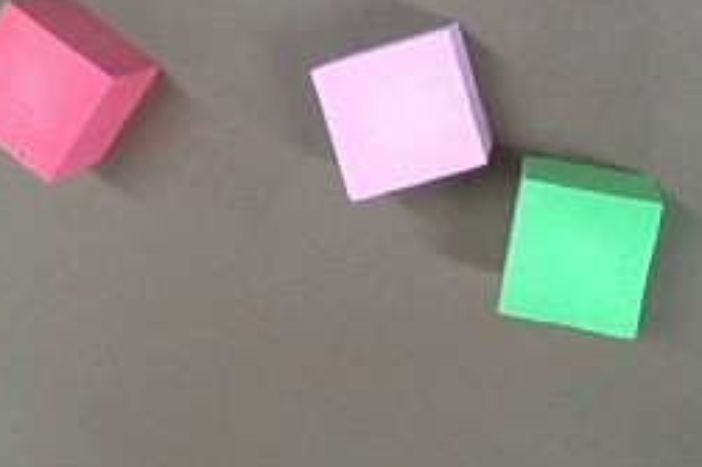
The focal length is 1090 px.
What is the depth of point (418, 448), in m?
0.55
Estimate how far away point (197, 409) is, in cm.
57.1
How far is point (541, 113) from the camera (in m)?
0.52
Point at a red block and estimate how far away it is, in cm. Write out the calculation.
Position in the image: (54, 88)
Endpoints: (6, 148), (97, 17)
Apparent size = √((97 - 6)² + (148 - 17)²) = 160 px
Physical size ≈ 7.9 cm
Distance = focal length · physical size / apparent size = 1090 · 7.9 / 160 = 53.8 cm
